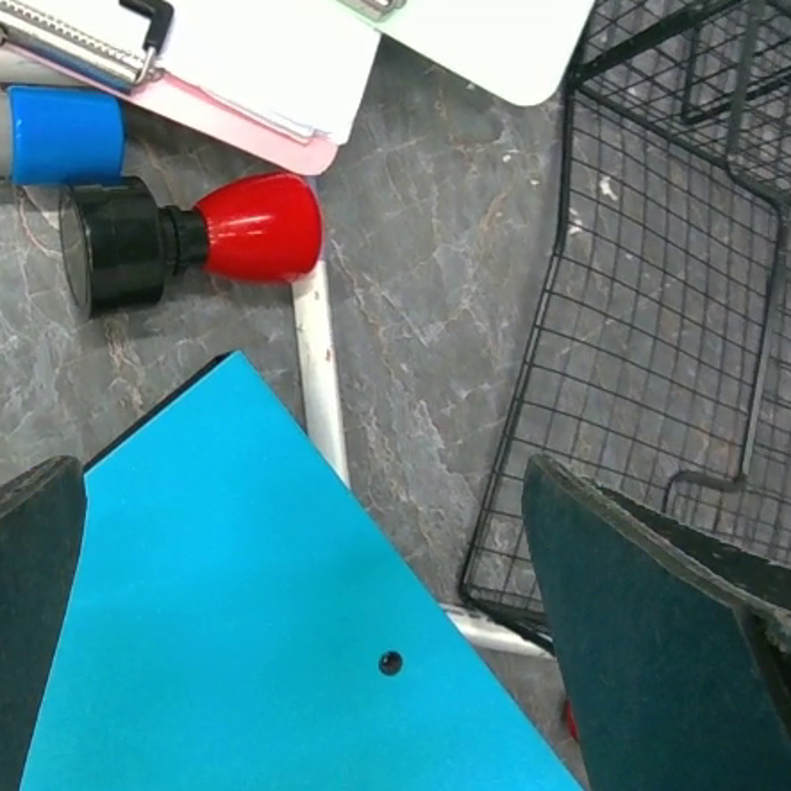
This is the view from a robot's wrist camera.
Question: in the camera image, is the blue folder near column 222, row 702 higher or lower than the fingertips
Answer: Lower

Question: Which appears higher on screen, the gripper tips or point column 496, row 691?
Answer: The gripper tips

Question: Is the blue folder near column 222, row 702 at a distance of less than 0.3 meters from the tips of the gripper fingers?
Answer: Yep

